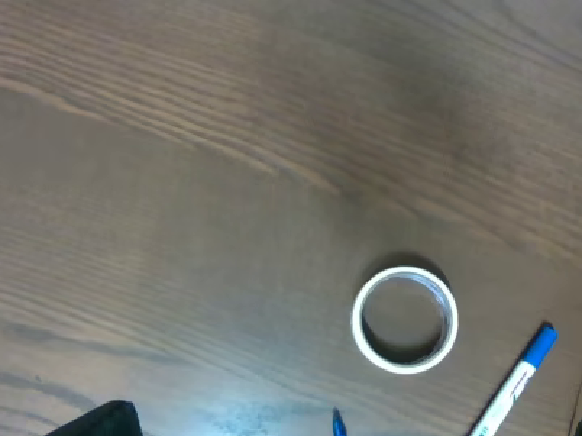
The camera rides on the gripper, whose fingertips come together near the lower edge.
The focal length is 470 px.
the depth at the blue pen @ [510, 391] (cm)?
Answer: about 41.0 centimetres
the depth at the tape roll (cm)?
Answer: about 41.6 centimetres
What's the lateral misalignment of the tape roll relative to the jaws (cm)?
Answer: right: 4.3 centimetres
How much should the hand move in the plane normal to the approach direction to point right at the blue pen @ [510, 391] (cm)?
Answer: right: 13.7 centimetres / down: 21.1 centimetres
